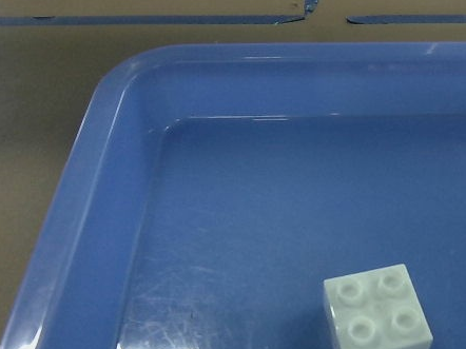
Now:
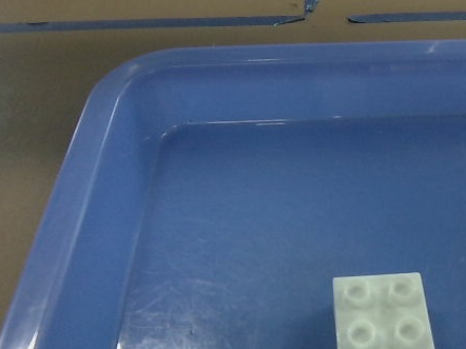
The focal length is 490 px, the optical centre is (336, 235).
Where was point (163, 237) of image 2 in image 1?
[166, 226]
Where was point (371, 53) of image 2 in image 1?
[369, 53]
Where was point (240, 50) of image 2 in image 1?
[243, 47]
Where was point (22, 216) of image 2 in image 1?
[29, 204]
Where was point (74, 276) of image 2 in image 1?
[81, 260]
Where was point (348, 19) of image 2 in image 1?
[347, 20]
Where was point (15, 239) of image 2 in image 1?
[22, 226]
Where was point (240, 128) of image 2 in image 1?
[241, 123]
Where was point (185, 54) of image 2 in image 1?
[189, 50]
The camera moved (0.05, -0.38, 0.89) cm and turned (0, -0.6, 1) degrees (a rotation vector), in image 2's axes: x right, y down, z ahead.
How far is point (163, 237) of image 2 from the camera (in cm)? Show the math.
In image 1: (166, 226)
Lens distortion: small
Corrected for the turn = (166, 226) rotated by (0, 0.6, -1) degrees = (172, 229)
Disparity in x = 172 - 163 = 9 px, too small to triangulate
Depth by eye ≈ 21.3 cm
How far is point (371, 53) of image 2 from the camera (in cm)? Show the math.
In image 1: (369, 53)
Lens distortion: small
Corrected for the turn = (369, 53) rotated by (0, 0.6, -1) degrees = (371, 52)
Disparity in y = 52 - 53 = -1 px, too small to triangulate
Depth by eye ≈ 23.9 cm
